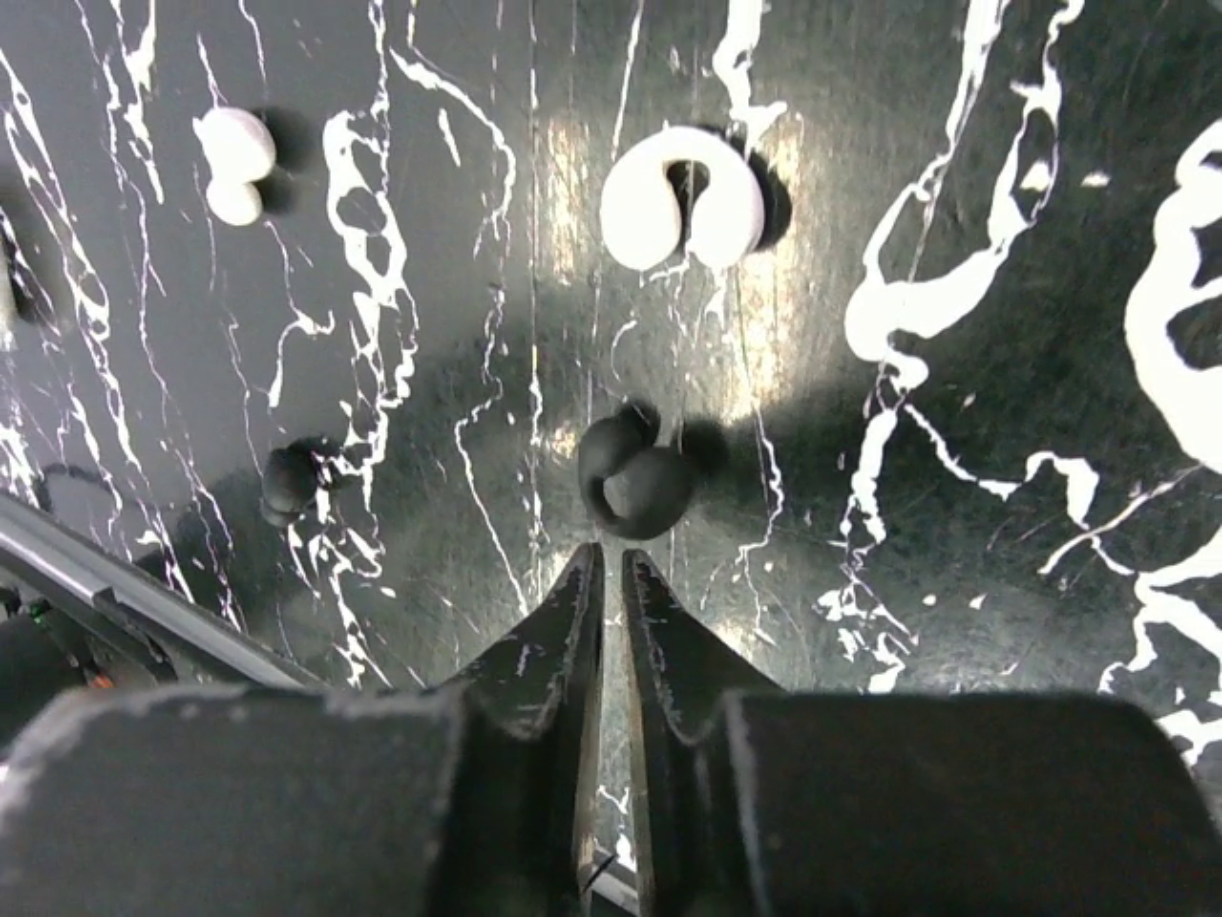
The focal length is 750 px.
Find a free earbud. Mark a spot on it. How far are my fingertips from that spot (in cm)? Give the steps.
Where the fingertips would meet: pixel (609, 564), depth ≈ 14.9 cm
Free earbud: pixel (638, 214), depth ≈ 12.8 cm
Ahead = object depth − fingertip depth = 12.8 − 14.9 = -2.1 cm
Right of the fingertips ≈ 0.5 cm
Down from the fingertips ≈ -6.2 cm
Total distance = √(ahead² + right² + down²) = √((-2.1)² + 0.5² + (-6.2)²) = 6.6 cm
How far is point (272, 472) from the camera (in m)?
0.23
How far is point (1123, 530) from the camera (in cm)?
11.6
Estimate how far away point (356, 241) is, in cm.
18.4
